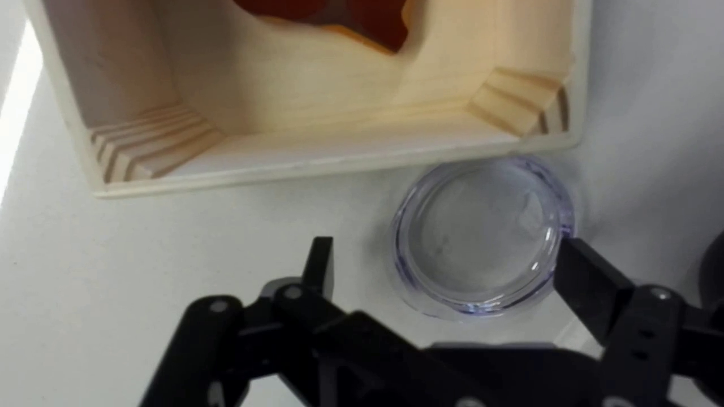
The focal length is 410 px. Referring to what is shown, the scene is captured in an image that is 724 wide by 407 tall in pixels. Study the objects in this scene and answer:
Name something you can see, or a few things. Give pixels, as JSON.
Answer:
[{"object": "clear round lid", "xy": [483, 237]}]

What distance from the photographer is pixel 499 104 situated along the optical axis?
0.135 meters

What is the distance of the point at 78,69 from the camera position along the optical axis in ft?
0.349

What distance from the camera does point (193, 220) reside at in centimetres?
18.2

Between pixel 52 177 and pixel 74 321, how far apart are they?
7.2 centimetres

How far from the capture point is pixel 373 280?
19.4 centimetres

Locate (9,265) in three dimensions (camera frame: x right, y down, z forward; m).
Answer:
(-0.160, 0.027, 0.187)

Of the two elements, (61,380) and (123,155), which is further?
(61,380)

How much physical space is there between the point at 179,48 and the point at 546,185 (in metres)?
0.158

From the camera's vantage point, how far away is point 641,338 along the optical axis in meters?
0.089

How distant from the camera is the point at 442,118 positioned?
15.9 cm

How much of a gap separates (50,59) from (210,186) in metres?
0.047

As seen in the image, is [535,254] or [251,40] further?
[535,254]

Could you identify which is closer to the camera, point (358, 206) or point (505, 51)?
point (505, 51)

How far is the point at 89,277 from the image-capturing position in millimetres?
190

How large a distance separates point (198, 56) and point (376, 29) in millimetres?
68

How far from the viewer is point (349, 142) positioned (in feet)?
0.432

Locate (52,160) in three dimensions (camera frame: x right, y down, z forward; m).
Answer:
(-0.128, -0.019, 0.171)
